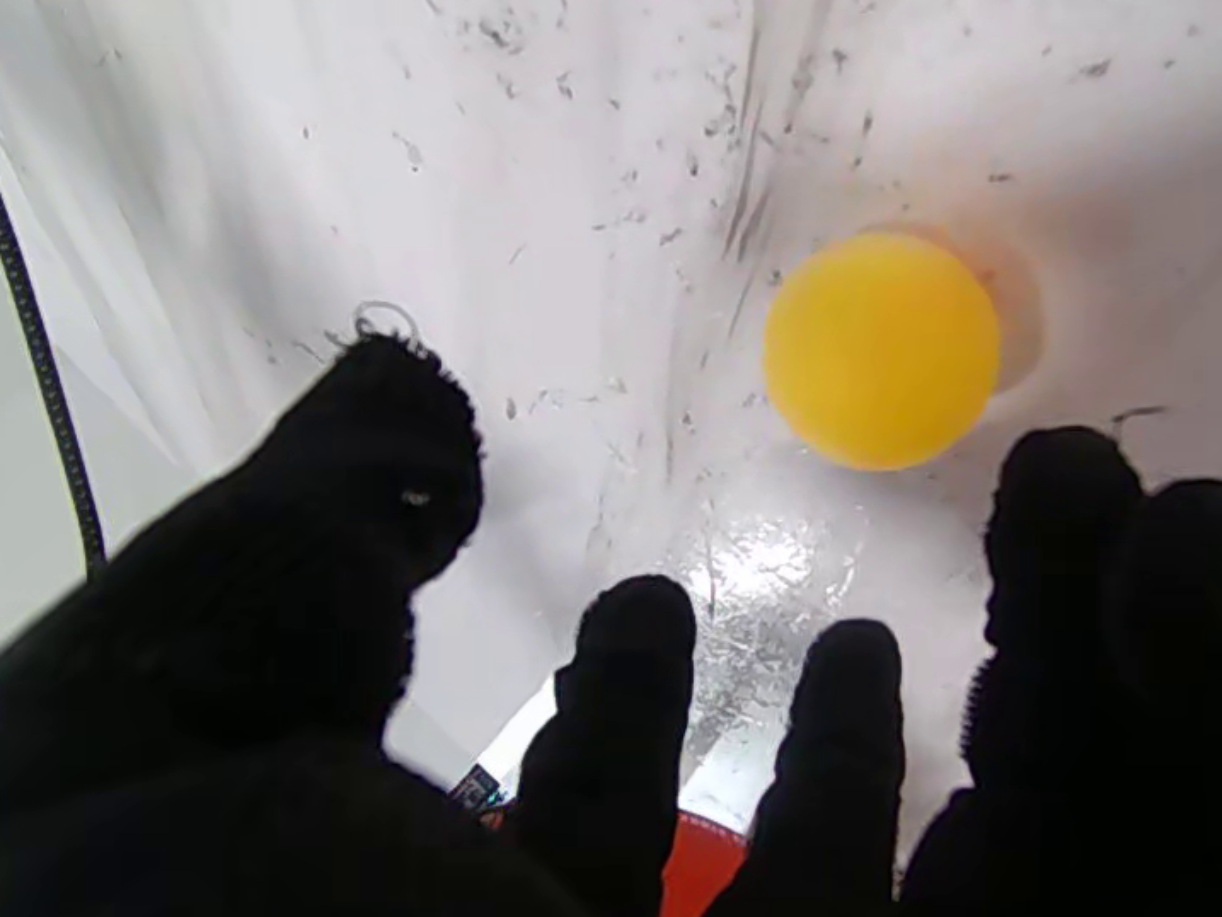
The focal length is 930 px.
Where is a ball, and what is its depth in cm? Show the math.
Position in the image: (885, 336)
Endpoints: (788, 421), (976, 279)
Span in the image = sqrt((976 - 788)^2 + (421 - 279)^2) = 236 px
True span ≈ 3.7 cm
Distance = focal length * true span / span in the image = 930 * 3.7 / 236 = 14.6 cm
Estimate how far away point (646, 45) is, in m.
0.169
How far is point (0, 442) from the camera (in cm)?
83.9
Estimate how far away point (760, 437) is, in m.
0.230
